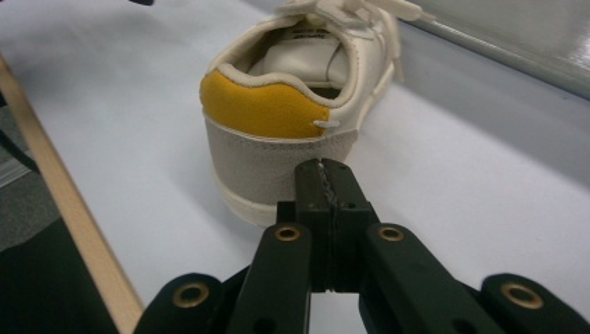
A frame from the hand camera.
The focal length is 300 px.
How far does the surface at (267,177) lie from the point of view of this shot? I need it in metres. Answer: 0.097 metres.
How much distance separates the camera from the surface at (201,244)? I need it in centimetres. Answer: 13.8 centimetres.
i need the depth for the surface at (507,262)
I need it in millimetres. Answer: 125 millimetres.
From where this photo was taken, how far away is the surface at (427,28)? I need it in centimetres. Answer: 21.9 centimetres.
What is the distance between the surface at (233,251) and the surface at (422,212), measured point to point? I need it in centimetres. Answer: 8.9 centimetres.
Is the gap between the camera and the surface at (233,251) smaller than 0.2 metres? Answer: Yes.
